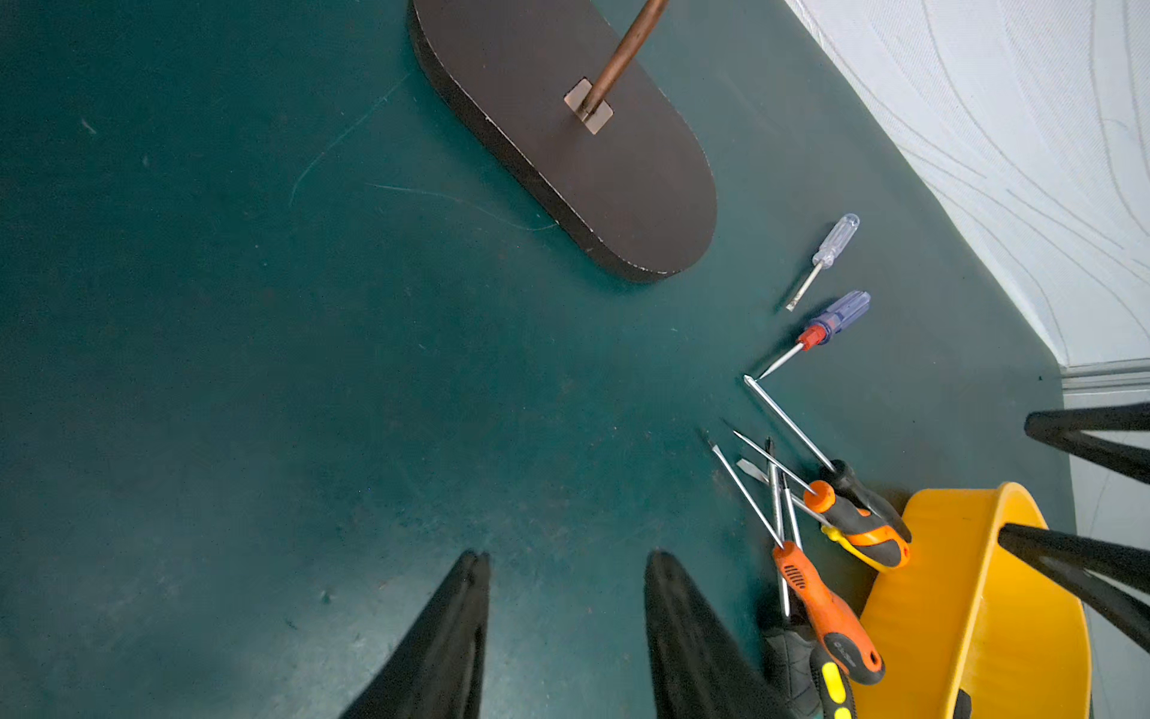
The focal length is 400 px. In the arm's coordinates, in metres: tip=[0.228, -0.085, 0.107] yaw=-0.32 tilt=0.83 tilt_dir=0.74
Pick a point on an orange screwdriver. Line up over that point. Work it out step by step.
Orange screwdriver: pixel (840, 633)
Going straight down, the gripper lands at: (465, 517)
Gap right in the picture ≈ 0.206 m
Gap up in the picture ≈ -0.066 m
Picture right, in the arm's axes = (cos(yaw), sin(yaw)) = (cos(-0.32), sin(-0.32)) = (0.949, -0.315)
Picture up, in the arm's axes = (-sin(yaw), cos(yaw)) = (0.315, 0.949)
Move = gap right * picture right + gap up * picture up = 0.206 * (0.949, -0.315) + (-0.066) * (0.315, 0.949) = (0.175, -0.128) m
Goal = tip + move = (0.228, -0.085) + (0.175, -0.128) = (0.403, -0.213) m
Distance to move = sqrt(0.175^2 + (-0.128)^2) = 0.217 m
Lined up before the move (within 0.02 m)? 0.217 >= 0.02, so no
